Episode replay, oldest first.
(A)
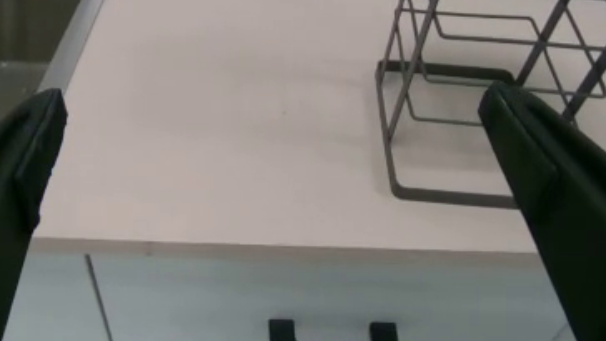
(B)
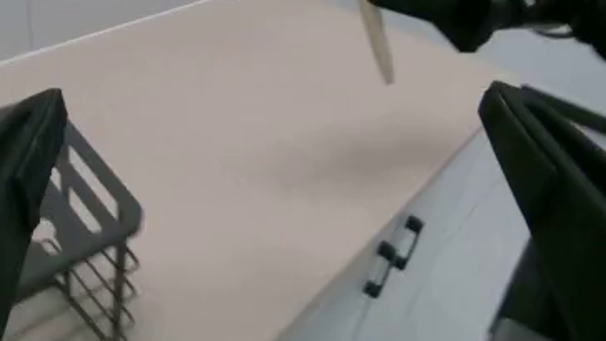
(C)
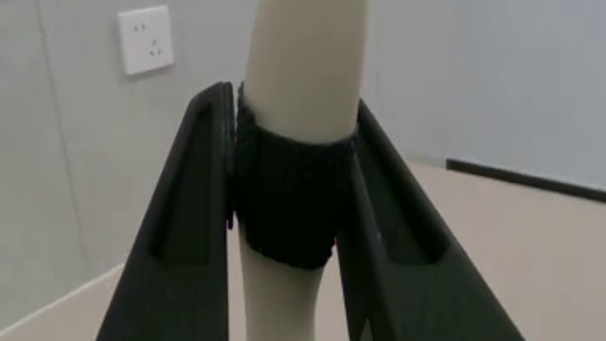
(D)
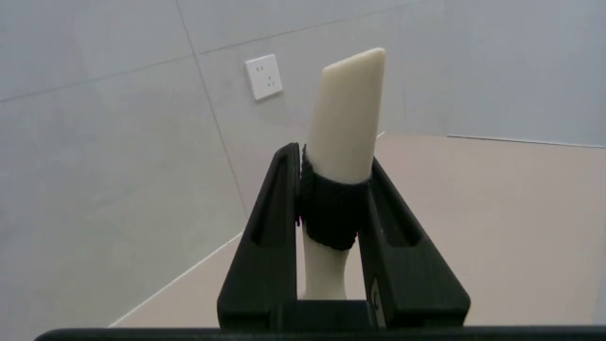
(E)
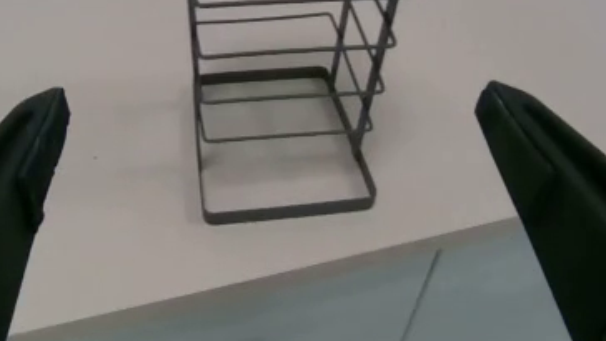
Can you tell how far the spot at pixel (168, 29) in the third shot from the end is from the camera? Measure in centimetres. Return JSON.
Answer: {"result_cm": 66.8}
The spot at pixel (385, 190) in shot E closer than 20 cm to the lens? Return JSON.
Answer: {"result": false}
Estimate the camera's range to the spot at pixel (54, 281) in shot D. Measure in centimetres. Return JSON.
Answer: {"result_cm": 48.4}
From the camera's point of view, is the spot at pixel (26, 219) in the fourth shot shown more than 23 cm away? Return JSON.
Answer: {"result": true}
